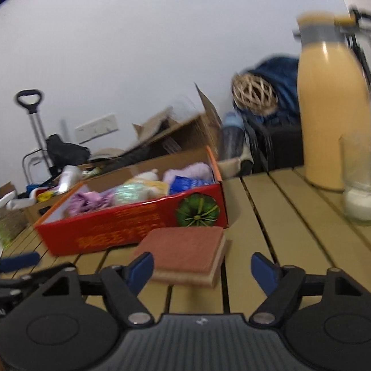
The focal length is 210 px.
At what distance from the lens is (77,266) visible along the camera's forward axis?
0.933 ft

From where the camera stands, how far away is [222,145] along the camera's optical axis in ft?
1.899

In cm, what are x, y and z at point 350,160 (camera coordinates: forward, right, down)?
(20.0, 19.9, -3.6)

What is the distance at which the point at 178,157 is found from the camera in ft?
1.564

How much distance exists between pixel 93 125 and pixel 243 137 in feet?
2.632

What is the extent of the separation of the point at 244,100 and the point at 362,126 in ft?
1.940

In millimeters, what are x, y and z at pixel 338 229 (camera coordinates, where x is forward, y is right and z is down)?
(213, 192, 51)

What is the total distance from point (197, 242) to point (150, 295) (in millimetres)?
79

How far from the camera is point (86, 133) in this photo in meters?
1.031

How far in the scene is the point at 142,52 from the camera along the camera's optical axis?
0.861 meters

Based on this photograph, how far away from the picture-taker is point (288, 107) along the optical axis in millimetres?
698

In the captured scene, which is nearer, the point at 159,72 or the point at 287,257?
the point at 287,257

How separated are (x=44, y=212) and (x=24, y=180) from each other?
977 mm

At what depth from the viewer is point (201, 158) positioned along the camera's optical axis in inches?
18.75

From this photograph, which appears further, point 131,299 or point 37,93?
point 37,93

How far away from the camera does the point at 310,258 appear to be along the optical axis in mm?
189

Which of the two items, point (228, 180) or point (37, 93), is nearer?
point (228, 180)
